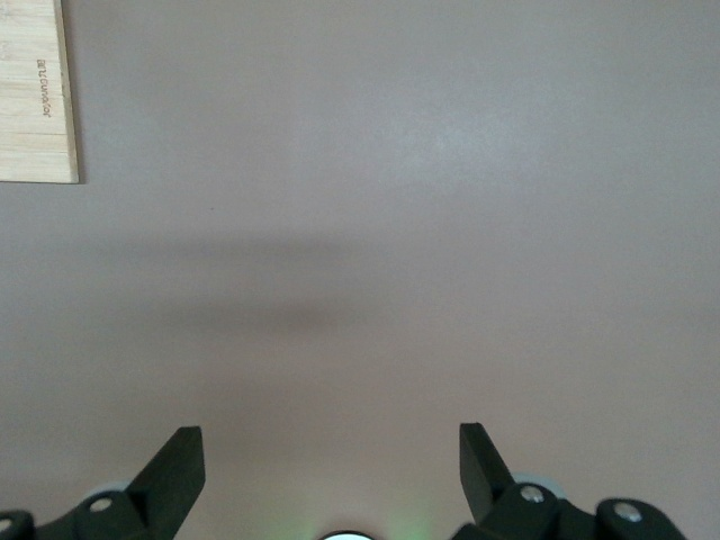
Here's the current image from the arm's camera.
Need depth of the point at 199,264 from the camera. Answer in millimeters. 623 millimeters
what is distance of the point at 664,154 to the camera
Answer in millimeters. 575 millimeters
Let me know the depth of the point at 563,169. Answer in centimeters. 58 centimeters
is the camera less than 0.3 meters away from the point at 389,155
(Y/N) N
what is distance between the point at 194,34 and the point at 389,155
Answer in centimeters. 30 centimeters
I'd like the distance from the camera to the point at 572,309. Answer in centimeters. 62 centimeters
